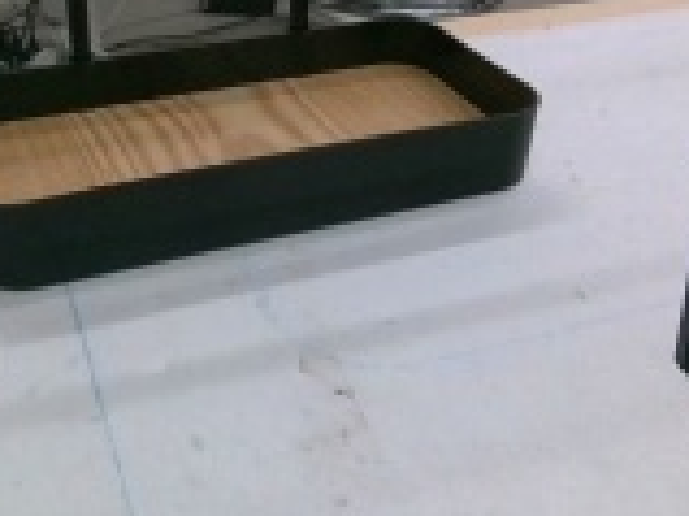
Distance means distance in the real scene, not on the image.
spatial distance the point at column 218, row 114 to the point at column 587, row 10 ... 10.1 inches
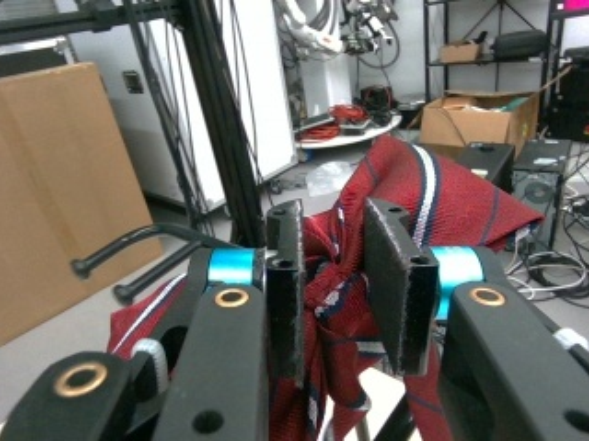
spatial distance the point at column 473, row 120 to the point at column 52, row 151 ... 80.5 inches
